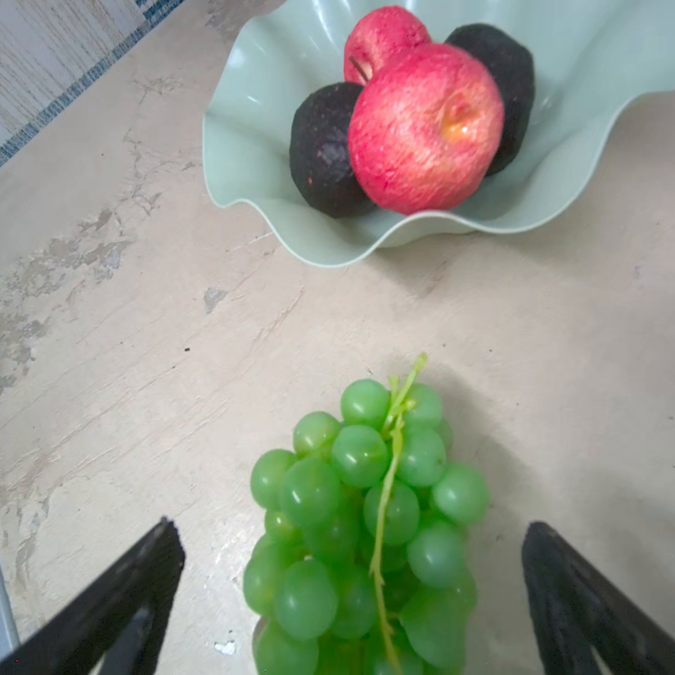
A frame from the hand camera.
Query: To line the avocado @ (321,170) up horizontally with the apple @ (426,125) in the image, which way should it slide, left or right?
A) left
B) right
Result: B) right
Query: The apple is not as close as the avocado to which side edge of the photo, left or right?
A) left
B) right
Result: A) left
